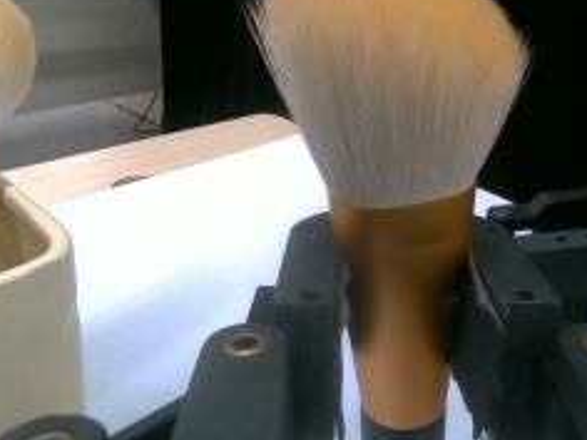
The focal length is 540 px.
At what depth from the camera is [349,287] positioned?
3.56 inches

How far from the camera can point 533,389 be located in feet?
0.236

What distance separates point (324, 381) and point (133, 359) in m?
0.231

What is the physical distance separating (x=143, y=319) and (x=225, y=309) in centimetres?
4.7

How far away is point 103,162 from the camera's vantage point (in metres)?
0.509

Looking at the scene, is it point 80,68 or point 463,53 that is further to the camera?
point 80,68

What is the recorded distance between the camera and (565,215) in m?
0.177

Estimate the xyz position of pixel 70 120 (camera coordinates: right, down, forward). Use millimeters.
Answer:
(-721, -325, 1839)

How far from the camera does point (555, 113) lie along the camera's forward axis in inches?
33.77

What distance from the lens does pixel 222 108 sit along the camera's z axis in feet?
4.795

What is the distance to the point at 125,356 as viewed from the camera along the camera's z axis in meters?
0.286

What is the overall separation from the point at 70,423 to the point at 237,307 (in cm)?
27.2

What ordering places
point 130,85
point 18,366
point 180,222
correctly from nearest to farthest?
point 18,366, point 180,222, point 130,85

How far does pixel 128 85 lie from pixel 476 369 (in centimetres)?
183.7

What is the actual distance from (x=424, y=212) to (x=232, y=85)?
1.406 metres

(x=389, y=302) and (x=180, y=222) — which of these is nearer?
(x=389, y=302)

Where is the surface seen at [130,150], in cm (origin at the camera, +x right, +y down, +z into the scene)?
(-15.6, -6.7, 54.0)

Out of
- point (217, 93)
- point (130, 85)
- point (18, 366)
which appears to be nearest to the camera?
point (18, 366)

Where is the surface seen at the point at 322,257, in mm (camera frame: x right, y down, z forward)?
(5, 6, 89)

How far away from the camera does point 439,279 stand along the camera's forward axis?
0.086 meters

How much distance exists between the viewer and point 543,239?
164mm

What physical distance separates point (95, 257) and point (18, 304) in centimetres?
18.9

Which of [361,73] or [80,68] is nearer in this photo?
[361,73]
